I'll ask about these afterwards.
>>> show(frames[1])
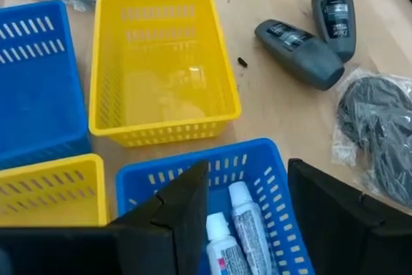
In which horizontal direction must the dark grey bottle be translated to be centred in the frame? Left
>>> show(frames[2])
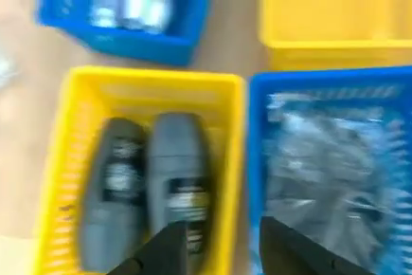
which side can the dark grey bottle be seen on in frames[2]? Left
